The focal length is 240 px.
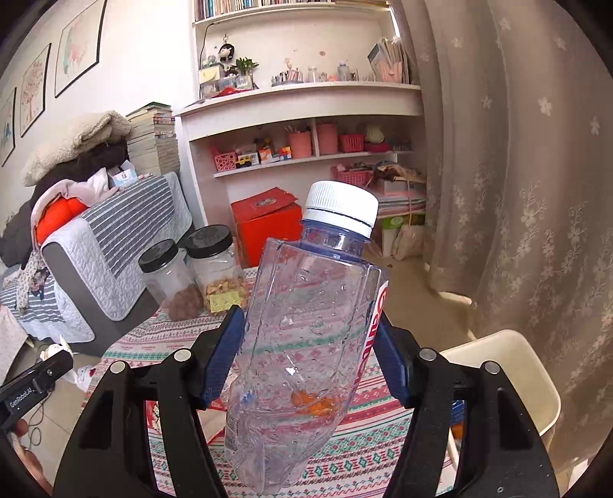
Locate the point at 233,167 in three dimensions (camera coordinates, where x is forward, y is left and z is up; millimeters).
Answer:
(1018, 340, 385)

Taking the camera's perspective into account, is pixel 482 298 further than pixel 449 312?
No

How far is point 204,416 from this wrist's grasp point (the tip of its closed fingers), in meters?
0.235

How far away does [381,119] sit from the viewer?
97.3 cm

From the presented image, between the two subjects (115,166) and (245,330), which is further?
(115,166)

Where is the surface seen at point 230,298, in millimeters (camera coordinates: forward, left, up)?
(460, 157, -99)

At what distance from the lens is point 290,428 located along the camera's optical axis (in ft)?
0.288

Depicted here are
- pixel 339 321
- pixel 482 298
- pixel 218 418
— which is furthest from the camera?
pixel 482 298

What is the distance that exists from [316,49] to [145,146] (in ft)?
3.149

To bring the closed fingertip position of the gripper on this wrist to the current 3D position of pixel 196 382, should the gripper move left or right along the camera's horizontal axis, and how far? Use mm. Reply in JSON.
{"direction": "left", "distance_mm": 38}

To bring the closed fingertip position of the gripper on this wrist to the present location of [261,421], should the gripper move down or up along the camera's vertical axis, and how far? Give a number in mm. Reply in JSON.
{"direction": "down", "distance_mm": 45}

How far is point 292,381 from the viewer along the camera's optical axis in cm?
9.0

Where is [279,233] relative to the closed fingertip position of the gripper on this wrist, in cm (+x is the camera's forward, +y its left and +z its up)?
(81.3, 11.3, 10.2)

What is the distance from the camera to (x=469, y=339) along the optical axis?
1.897 feet

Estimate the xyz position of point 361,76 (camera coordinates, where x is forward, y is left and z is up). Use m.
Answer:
(0.965, -0.286, 0.902)

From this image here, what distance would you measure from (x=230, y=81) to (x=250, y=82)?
10.3 centimetres

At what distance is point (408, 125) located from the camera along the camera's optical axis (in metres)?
0.959

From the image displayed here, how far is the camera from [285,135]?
105.0 centimetres

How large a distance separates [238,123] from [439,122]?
671 millimetres

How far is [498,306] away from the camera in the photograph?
461 mm

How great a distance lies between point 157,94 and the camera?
0.847m

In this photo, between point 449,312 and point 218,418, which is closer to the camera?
point 218,418

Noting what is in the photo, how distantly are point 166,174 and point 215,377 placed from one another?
1.113m

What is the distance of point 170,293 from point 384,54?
1.236 m

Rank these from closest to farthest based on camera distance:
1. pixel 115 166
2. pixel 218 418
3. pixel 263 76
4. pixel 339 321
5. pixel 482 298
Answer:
pixel 339 321
pixel 218 418
pixel 482 298
pixel 115 166
pixel 263 76

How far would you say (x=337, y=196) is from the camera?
96 mm
